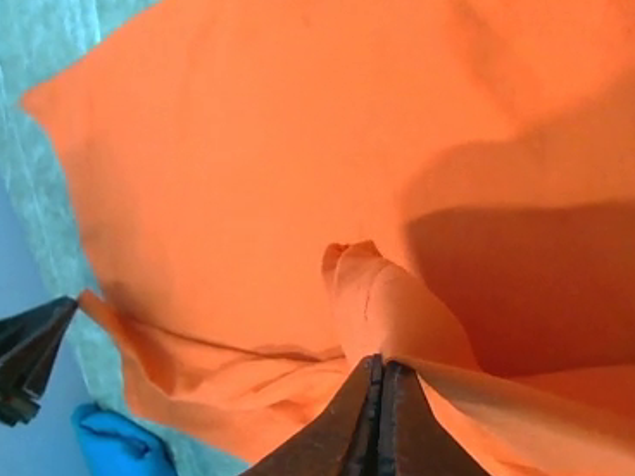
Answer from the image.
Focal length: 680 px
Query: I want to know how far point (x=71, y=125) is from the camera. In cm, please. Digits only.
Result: 56.1
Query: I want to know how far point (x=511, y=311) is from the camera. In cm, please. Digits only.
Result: 24.3
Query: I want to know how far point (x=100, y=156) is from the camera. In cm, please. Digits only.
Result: 53.4
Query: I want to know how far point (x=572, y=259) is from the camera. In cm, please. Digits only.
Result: 21.7
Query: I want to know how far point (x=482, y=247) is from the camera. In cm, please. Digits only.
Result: 24.6
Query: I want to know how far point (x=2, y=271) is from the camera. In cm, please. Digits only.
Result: 81.5
